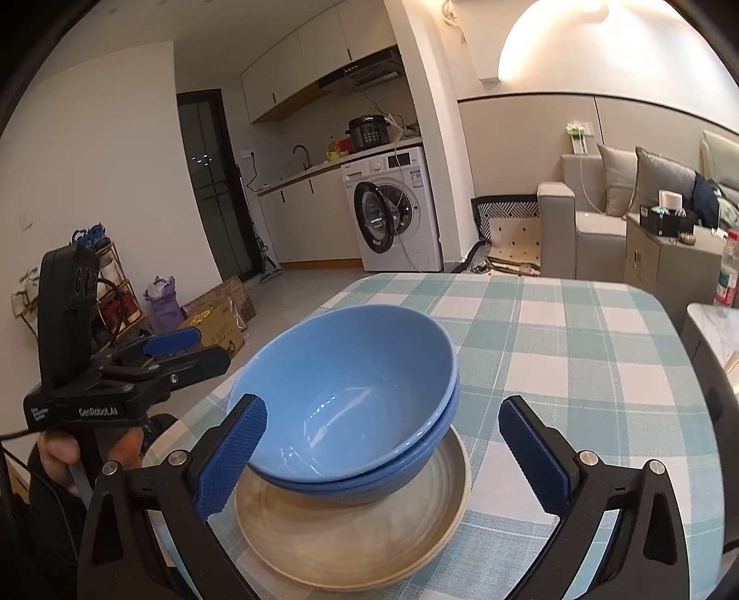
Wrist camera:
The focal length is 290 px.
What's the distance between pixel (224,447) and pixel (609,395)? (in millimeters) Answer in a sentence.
The distance of pixel (224,447) from pixel (609,395) is about 346 mm.
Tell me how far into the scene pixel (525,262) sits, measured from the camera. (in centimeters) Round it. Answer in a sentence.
Pixel (525,262) has a depth from the camera of 172 cm.
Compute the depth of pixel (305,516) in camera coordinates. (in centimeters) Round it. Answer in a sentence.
Relative to the camera, pixel (305,516) sits at a depth of 19 cm.
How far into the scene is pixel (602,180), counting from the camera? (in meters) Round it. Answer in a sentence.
The depth of pixel (602,180) is 1.23 m.
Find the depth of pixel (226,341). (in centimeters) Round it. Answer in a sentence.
The camera sees pixel (226,341) at a depth of 138 cm.
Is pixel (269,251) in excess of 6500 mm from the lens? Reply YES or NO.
NO
